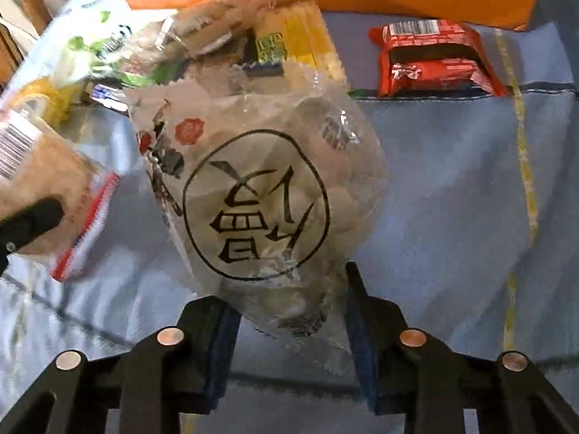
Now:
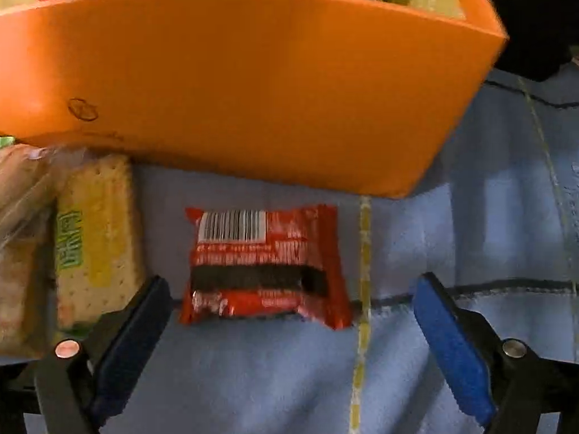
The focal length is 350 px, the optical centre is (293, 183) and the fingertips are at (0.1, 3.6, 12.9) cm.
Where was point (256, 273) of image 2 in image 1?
[438, 50]
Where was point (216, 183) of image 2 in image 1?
[386, 18]
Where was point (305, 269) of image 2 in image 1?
[471, 50]
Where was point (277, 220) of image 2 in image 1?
[445, 23]
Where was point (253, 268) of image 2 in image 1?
[436, 47]
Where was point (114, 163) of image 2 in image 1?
[305, 5]
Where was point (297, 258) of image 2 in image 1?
[464, 42]
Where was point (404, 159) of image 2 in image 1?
out of view
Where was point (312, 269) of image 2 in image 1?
[476, 52]
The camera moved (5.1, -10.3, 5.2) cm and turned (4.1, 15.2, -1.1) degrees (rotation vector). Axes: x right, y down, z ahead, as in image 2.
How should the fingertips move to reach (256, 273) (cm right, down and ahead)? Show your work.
Match in image 1: (438, 50)
Lens distortion: too large to triangulate
Depth: about 15.7 cm
Right of the camera = (x - centre x) * depth / focal length = (256 - 293) * 15.7 / 350 = -1.7 cm
Down from the camera = (y - centre y) * depth / focal length = (273 - 183) * 15.7 / 350 = 4.0 cm
From the fingertips = (right, down, depth) - fingertips = (-1.7, 4.0, 15.7) - (0.1, 3.6, 12.9) = (-1.8, 0.4, 2.8) cm
Between the fingers? no
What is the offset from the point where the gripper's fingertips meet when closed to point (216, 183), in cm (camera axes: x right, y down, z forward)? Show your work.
Match in image 1: (386, 18)
Lens distortion: too large to triangulate
Depth: about 19.4 cm
Right of the camera = (x - centre x) * depth / focal length = (216 - 293) * 19.4 / 350 = -4.3 cm
Down from the camera = (y - centre y) * depth / focal length = (183 - 183) * 19.4 / 350 = 0.0 cm
From the fingertips = (right, down, depth) - fingertips = (-4.3, 0.0, 19.4) - (0.1, 3.6, 12.9) = (-4.4, -3.6, 6.5) cm
Between the fingers? no
